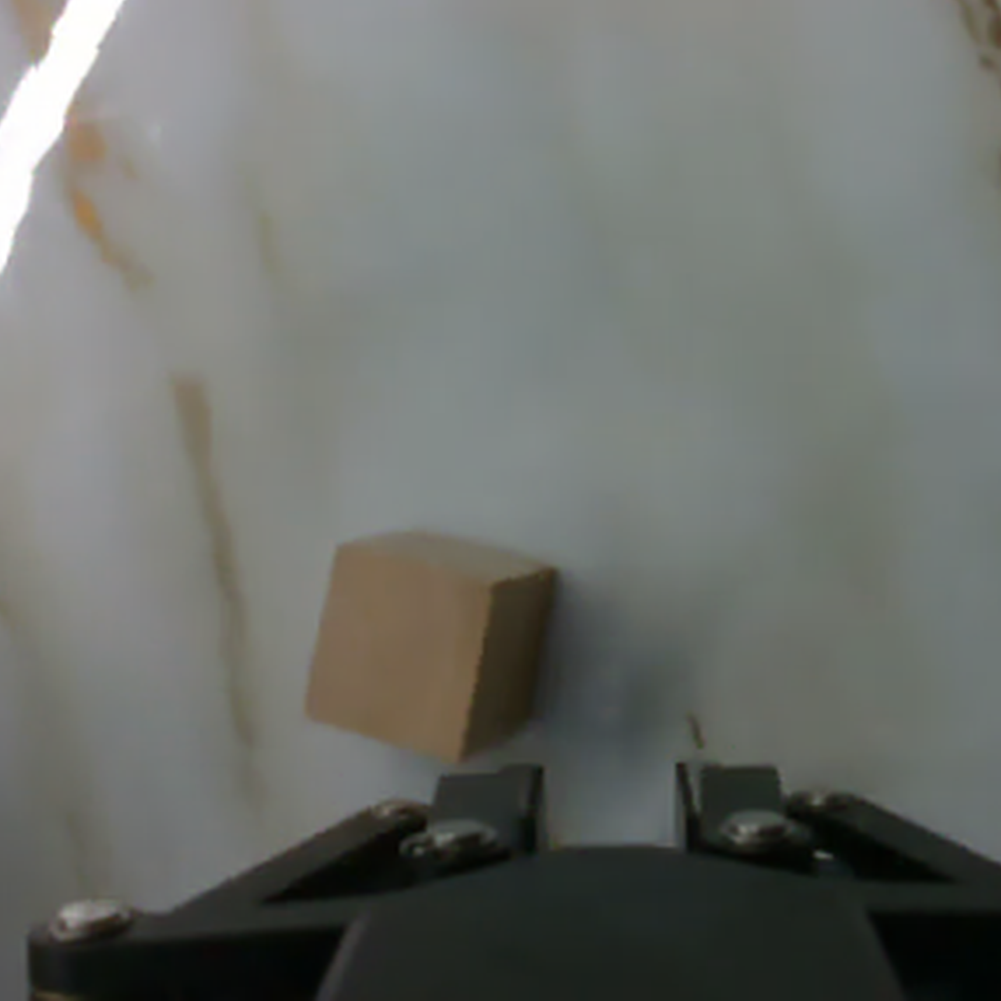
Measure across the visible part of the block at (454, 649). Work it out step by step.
Real size: about 3.9 cm
Opposite edges: (324, 623), (537, 666)
Size in pixels = sqrt((537 - 324)^2 + (666 - 623)^2) = 217 px
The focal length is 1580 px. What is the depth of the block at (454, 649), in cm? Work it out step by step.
Depth = focal length * real size / size in pixels = 1580 * 3.9 / 217 = 28.4 cm
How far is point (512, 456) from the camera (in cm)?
29.2
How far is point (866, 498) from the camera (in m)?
0.274
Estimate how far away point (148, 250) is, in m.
0.316
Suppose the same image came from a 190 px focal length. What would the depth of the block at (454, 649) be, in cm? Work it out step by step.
Depth = focal length * real size / size in pixels = 190 * 3.9 / 217 = 3.4 cm
